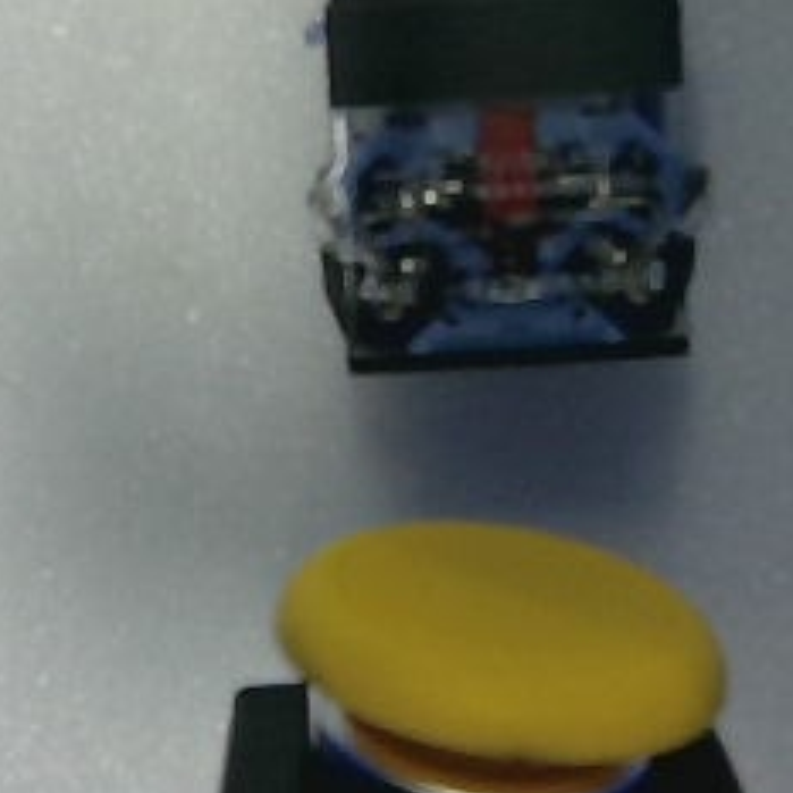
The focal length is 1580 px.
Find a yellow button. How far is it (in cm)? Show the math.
Location: (481, 641)
Edge pixels: (279, 620), (722, 666)
Size in pixels = √((722 - 279)² + (666 - 620)²) = 445 px
Physical size ≈ 3.7 cm
Depth = focal length · physical size / size in pixels = 1580 · 3.7 / 445 = 13.1 cm
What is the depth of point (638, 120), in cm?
14.5
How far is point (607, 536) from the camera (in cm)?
17.9
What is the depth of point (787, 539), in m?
0.177
